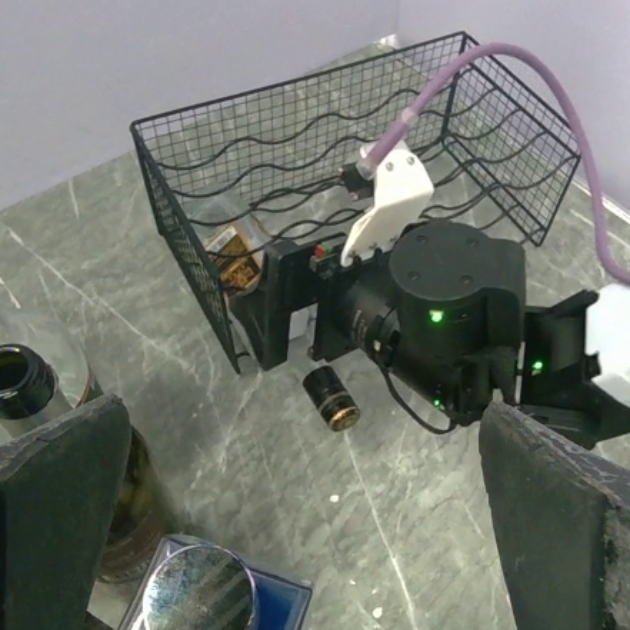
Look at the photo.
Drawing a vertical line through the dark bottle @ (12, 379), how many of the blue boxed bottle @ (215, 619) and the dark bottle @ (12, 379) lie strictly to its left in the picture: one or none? none
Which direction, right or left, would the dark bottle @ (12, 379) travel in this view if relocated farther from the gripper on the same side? left
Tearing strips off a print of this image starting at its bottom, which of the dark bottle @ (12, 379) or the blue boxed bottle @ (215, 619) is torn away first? the blue boxed bottle
